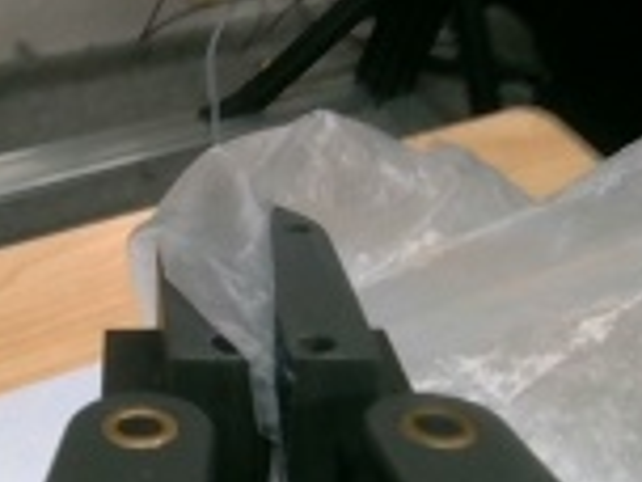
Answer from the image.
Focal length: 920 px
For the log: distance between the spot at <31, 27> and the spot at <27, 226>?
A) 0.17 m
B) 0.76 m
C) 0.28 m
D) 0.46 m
D

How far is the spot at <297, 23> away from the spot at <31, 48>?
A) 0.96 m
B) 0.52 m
B

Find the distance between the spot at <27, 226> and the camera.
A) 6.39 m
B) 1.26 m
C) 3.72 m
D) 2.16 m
B

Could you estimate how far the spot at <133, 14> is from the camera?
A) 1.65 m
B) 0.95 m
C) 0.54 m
A

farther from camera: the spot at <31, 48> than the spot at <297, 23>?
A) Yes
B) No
B

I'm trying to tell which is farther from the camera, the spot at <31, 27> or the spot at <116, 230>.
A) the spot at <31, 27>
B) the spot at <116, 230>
A

